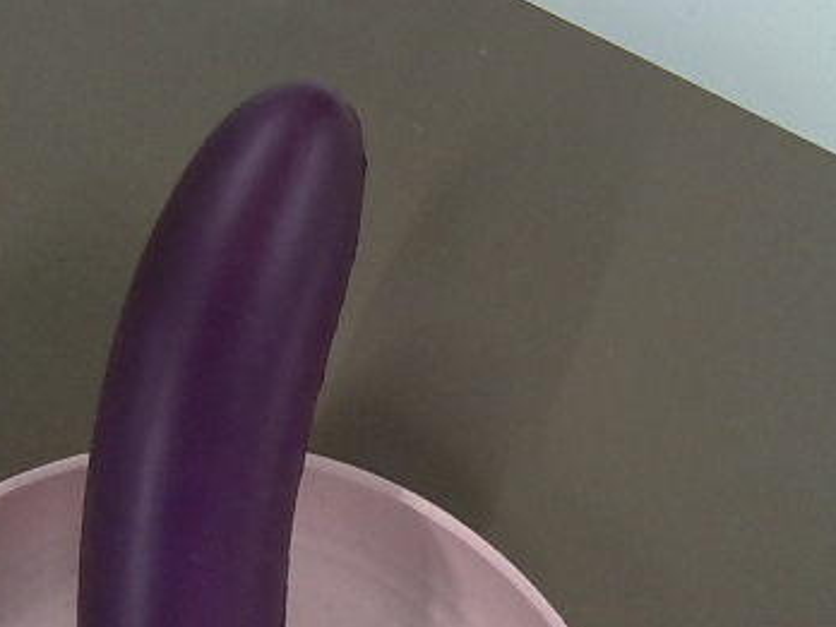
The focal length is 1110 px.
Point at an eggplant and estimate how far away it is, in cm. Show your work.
Location: (215, 371)
Opposite edges: (86, 505), (289, 528)
Size in the image = √((289 - 86)² + (528 - 505)²) = 204 px
True size ≈ 3.8 cm
Depth = focal length × true size / size in the image = 1110 × 3.8 / 204 = 20.7 cm
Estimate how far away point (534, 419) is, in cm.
27.7
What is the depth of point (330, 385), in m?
0.276
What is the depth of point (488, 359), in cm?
27.9
